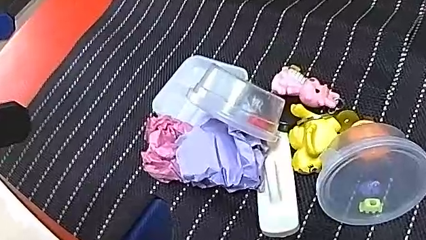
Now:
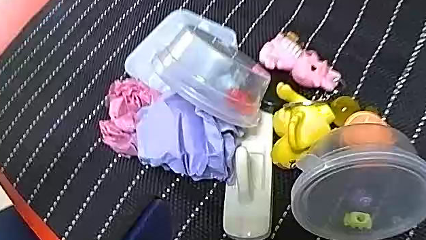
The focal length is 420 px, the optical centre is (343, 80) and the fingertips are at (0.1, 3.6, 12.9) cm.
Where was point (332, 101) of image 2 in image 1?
[336, 115]
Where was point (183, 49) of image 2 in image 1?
[212, 82]
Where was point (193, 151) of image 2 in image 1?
[229, 166]
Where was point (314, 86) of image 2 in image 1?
[320, 105]
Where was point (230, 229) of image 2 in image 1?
[266, 227]
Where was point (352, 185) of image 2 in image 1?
[363, 174]
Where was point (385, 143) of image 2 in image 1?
[386, 136]
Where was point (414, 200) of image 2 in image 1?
[415, 180]
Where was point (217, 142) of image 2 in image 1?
[249, 155]
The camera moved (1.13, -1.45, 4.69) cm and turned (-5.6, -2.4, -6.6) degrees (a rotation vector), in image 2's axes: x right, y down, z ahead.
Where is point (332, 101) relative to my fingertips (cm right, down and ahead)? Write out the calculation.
Match in image 1: (336, 115)
Lens distortion: small
With the camera's turn undone = (336, 115) rotated by (5.6, 2.4, 6.6) degrees = (352, 74)
Shift in y = 74 - 101 = -27 px
Pixels from centre = 74 - 80 = -6 px
Depth = (focal length · move down - pixels from centre · move ahead) / shift = (420 · (-1.45) - (-6) · 4.69) / (-27) = (-609 - (-28.14)) / (-27) = -580.86 / (-27) = 21.5 cm
Right of the camera = (x - centre x) · depth / focal length = (332 - 343) · 21.5 / 420 = -0.6 cm
Down from the camera = (y - centre y) · depth / focal length = (101 - 80) · 21.5 / 420 = 1.1 cm
Offset = (right, down, depth) - fingertips = (-0.6, 1.1, 21.5) - (0.1, 3.6, 12.9) = (-0.7, -2.5, 8.6) cm
Is that point where the fingertips would close? no
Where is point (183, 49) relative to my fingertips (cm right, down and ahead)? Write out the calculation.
Match in image 1: (212, 82)
Lens distortion: too large to triangulate
Depth by eye ≈ 17.6 cm
Right of the camera ≈ -7.1 cm
Down from the camera ≈ -1.4 cm
Offset = (right, down, depth) - fingertips = (-7.1, -1.4, 17.6) - (0.1, 3.6, 12.9) = (-7.2, -5.0, 4.7) cm
Is that point where the fingertips would close? no
